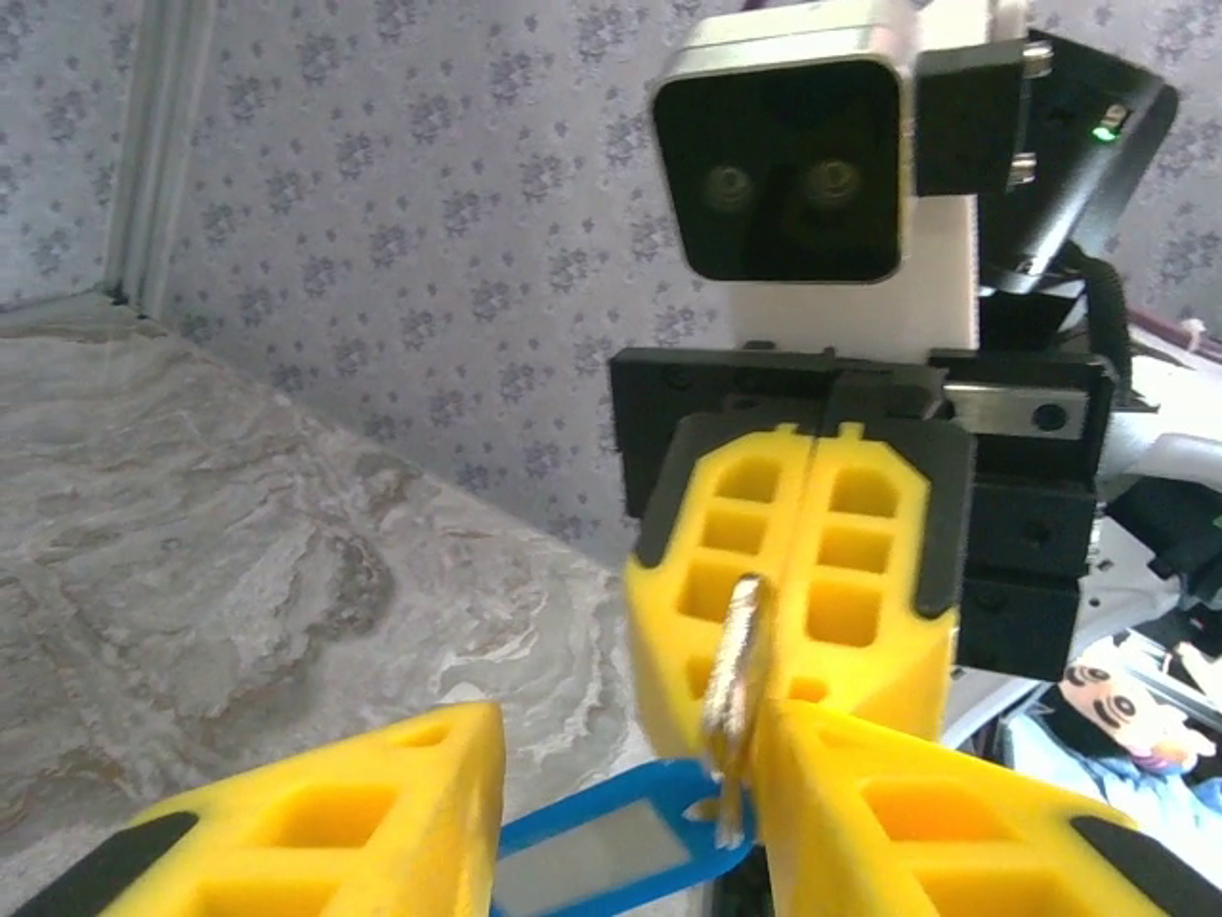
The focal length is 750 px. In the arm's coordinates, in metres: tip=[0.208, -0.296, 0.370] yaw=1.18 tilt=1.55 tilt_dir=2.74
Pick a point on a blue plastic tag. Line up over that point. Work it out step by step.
Blue plastic tag: pixel (611, 851)
Where the gripper would land: (569, 838)
Gap right in the picture ≈ 0.007 m
Gap up in the picture ≈ 0.001 m
Picture right, in the arm's axes = (cos(yaw), sin(yaw)) = (cos(1.18), sin(1.18)) = (0.381, 0.925)
Picture up, in the arm's axes = (-sin(yaw), cos(yaw)) = (-0.925, 0.381)
Move = gap right · picture right + gap up · picture up = 0.007 · (0.381, 0.925) + 0.001 · (-0.925, 0.381) = (0.002, 0.007) m
Target = tip + move = (0.208, -0.296) + (0.002, 0.007) = (0.210, -0.289) m
Length of the move = √(0.002² + 0.007²) = 0.007 m
Already lined up (within 0.02 m)? 0.007 < 0.02, so yes
